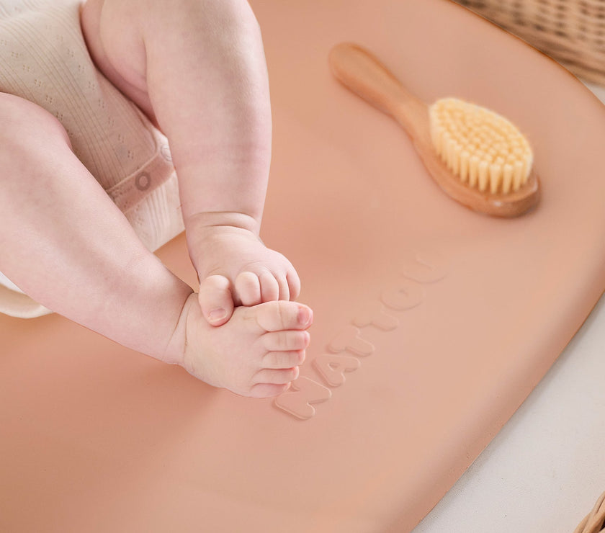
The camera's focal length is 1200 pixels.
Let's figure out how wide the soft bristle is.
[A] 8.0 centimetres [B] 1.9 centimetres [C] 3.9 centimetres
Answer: C
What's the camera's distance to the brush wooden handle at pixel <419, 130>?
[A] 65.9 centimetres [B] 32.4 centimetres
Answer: A
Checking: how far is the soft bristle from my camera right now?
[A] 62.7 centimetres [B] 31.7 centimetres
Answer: A
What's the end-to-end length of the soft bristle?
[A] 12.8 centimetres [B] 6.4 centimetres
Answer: B
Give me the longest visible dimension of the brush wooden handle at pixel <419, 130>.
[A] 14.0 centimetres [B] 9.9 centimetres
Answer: A
